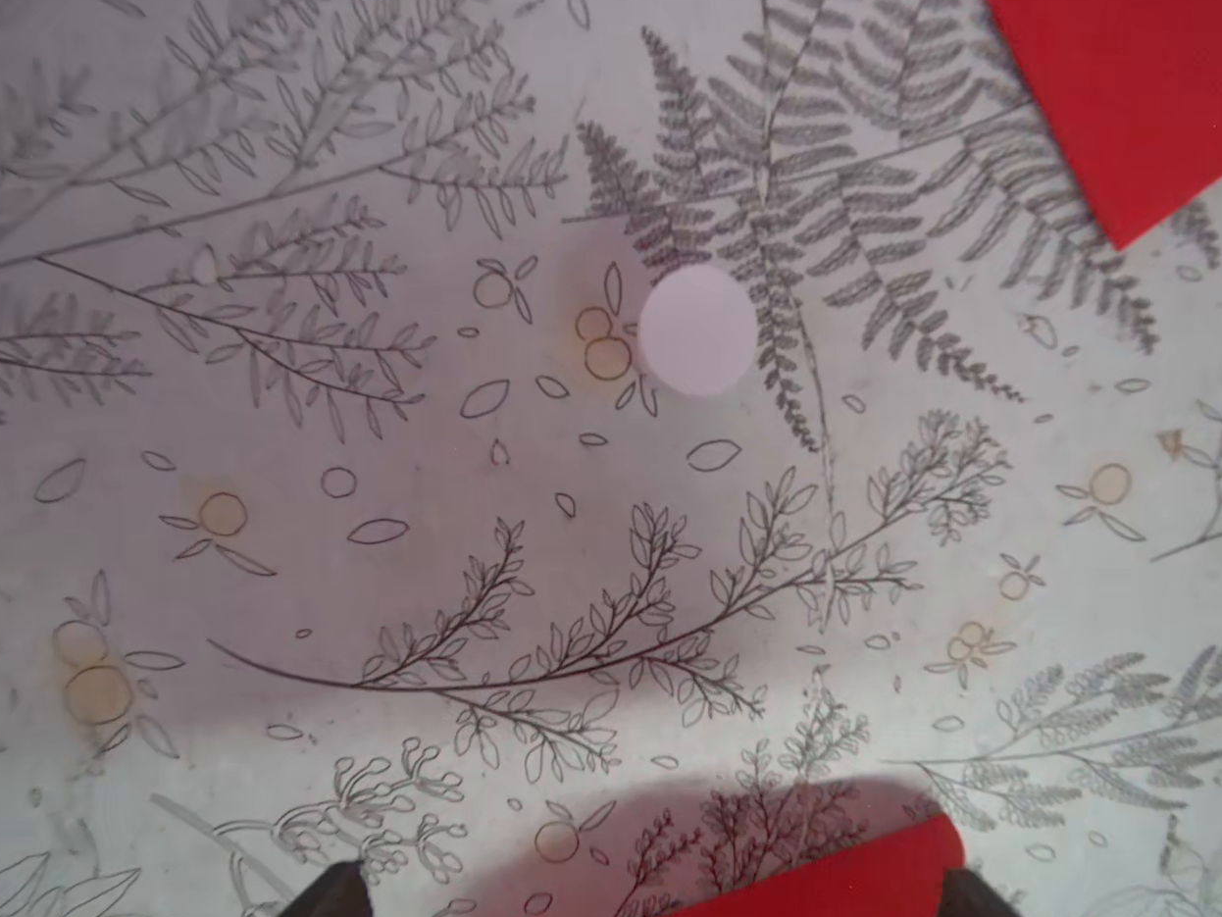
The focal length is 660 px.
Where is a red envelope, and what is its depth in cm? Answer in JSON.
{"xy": [1185, 23], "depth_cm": 12.0}
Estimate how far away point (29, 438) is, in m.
0.12
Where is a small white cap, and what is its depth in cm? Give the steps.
Position in the image: (694, 317)
Endpoints: (638, 330), (756, 330)
Size in pixels = 756 - 638 = 118 px
Actual size ≈ 1.8 cm
Distance from the camera = focal length · actual size / size in pixels = 660 · 1.8 / 118 = 10.1 cm
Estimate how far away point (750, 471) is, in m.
0.13
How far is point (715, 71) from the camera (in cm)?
11.8
